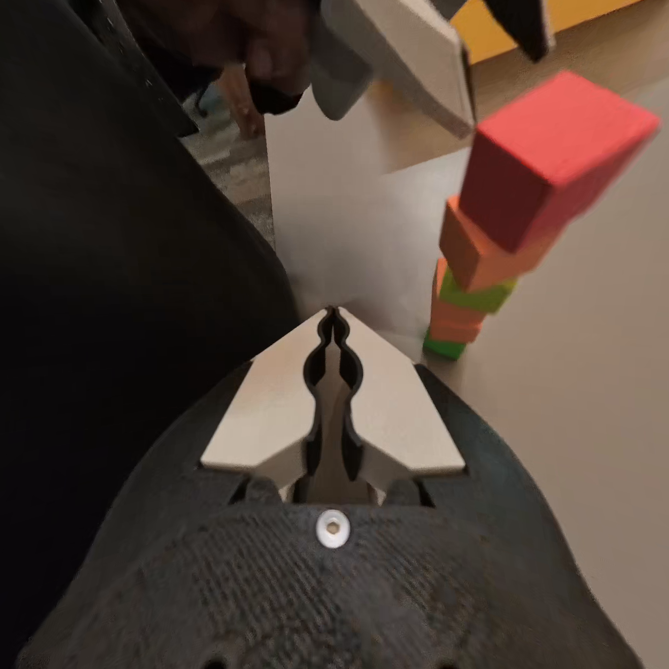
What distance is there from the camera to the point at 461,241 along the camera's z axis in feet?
0.300

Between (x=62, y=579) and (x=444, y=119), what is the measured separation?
0.195m

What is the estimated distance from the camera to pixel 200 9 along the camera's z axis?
132 millimetres

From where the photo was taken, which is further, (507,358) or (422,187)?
(422,187)

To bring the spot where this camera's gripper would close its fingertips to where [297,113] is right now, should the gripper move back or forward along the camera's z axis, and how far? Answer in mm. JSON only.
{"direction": "forward", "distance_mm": 171}

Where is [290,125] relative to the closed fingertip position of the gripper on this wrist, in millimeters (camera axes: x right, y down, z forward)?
(-51, -223, 166)

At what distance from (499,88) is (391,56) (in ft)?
0.895

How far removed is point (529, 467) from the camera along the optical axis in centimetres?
16.5

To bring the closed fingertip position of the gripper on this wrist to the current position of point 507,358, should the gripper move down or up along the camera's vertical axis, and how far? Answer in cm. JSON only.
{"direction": "down", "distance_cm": 3.0}

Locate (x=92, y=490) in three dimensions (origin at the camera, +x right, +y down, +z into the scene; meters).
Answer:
(-0.078, 0.051, 0.091)

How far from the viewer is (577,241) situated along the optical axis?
8.06 inches

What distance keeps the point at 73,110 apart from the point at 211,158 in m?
2.303

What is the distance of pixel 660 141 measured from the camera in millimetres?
217

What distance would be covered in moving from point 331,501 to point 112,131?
0.712ft

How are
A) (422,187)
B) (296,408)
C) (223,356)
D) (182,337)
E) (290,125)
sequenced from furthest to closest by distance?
(290,125)
(422,187)
(223,356)
(182,337)
(296,408)

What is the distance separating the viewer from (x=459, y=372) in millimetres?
192

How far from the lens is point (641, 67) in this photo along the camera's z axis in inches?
9.60

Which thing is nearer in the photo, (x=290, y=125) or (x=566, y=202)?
(x=566, y=202)

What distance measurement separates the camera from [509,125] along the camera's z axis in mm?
65

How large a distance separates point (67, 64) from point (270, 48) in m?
0.087

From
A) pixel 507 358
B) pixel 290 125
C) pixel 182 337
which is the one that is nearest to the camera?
pixel 182 337

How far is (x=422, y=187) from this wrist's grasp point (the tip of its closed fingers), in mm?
172

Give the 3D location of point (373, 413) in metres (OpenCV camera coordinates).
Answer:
(0.011, 0.022, 0.077)

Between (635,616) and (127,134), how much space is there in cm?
31.7

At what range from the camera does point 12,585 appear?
0.076 meters

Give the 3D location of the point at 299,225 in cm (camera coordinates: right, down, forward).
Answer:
(-3.3, -10.4, 26.7)

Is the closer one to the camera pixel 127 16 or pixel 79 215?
pixel 79 215
